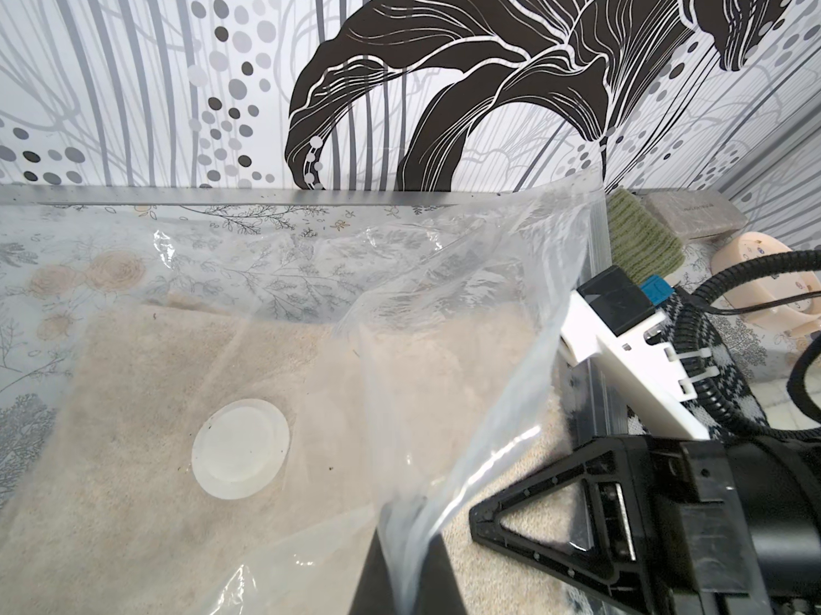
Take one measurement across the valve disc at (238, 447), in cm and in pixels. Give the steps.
Real span ≈ 6.0 cm
Opposite edges: (209, 418), (271, 480)
Span in pixels = sqrt((271 - 209)^2 + (480 - 418)^2) = 88 px
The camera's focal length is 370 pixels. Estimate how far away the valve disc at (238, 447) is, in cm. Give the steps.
Depth = focal length * real span / span in pixels = 370 * 6.0 / 88 = 25.2 cm
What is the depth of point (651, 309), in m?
0.191
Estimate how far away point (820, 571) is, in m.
0.137
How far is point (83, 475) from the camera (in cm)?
23.4
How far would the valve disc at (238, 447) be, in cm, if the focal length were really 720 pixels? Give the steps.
Depth = focal length * real span / span in pixels = 720 * 6.0 / 88 = 49.1 cm
